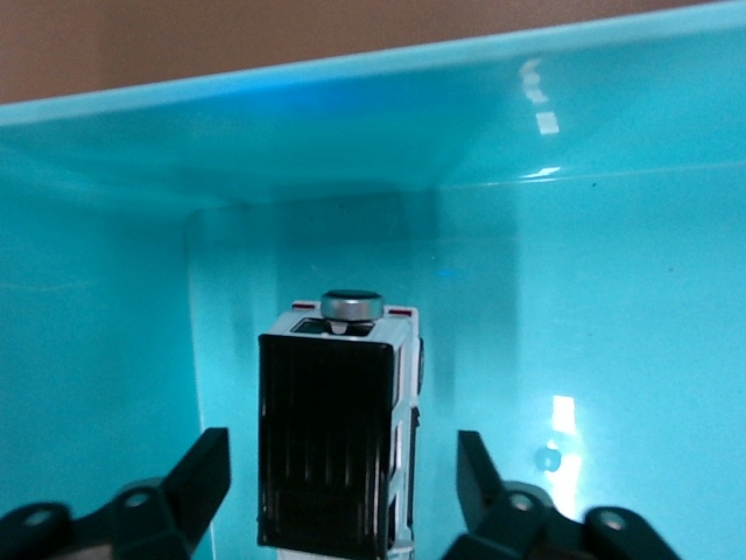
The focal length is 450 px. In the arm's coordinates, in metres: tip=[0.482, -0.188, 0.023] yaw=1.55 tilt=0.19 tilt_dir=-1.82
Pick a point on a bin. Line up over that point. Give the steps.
Bin: pixel (584, 233)
Where the gripper would land: (346, 446)
Error right in the image ~ 0.087 m
Error up in the image ~ 0.077 m
Image right, in the arm's axes = (cos(yaw), sin(yaw)) = (cos(1.55), sin(1.55)) = (0.021, 1.000)
Image up, in the arm's axes = (-sin(yaw), cos(yaw)) = (-1.000, 0.021)
Move = error right * image right + error up * image up = 0.087 * (0.021, 1.000) + 0.077 * (-1.000, 0.021) = (-0.075, 0.089) m
New position = tip + move = (0.482, -0.188) + (-0.075, 0.089) = (0.407, -0.099) m
Length of the move = sqrt((-0.075)**2 + 0.089**2) = 0.116 m
Lined up to begin with (within 0.02 m)? 0.116 >= 0.02, so no
